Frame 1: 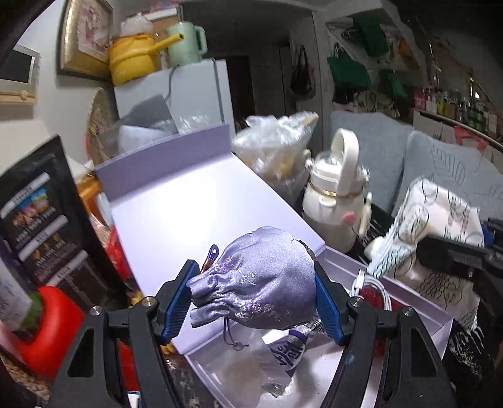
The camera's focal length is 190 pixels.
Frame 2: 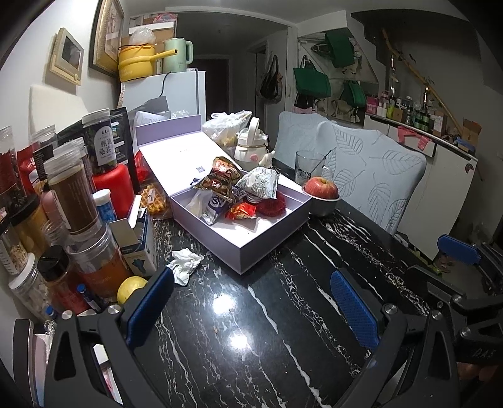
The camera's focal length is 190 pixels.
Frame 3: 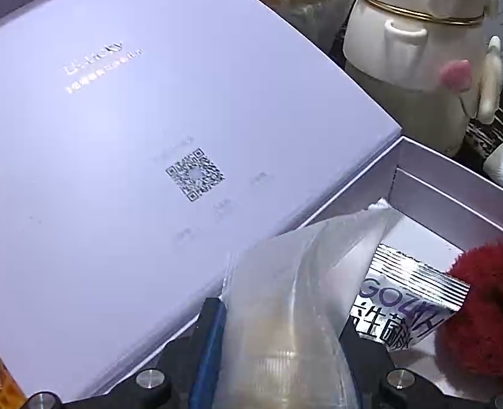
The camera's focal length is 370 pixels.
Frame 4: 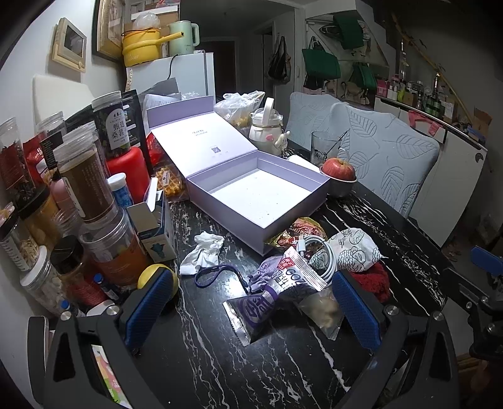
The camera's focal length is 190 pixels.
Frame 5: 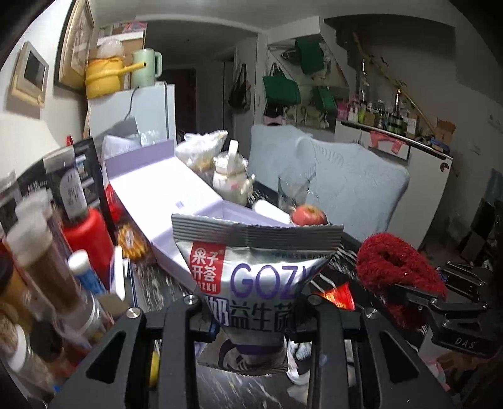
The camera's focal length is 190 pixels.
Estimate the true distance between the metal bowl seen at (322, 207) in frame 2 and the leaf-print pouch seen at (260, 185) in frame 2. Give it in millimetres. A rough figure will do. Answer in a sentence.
The 3D distance between the metal bowl seen at (322, 207) in frame 2 and the leaf-print pouch seen at (260, 185) in frame 2 comes to 147 mm.

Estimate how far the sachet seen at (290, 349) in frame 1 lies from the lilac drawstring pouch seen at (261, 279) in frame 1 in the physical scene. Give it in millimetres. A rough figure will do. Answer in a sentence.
From the lilac drawstring pouch seen at (261, 279) in frame 1 to the sachet seen at (290, 349) in frame 1 it is 121 mm.

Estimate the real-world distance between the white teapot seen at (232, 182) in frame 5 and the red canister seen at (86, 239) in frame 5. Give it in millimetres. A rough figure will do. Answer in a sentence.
Measured in 3D, the distance from the white teapot seen at (232, 182) in frame 5 to the red canister seen at (86, 239) in frame 5 is 370 mm.

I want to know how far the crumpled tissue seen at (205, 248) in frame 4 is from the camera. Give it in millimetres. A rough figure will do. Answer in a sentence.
Looking through the camera, the crumpled tissue seen at (205, 248) in frame 4 is about 296 mm away.

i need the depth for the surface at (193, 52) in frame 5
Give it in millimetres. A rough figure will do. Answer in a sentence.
In camera coordinates, the surface at (193, 52) in frame 5 has a depth of 2213 mm.

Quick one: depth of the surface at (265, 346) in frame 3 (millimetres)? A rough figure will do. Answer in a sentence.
From the look of it, the surface at (265, 346) in frame 3 is 80 mm from the camera.

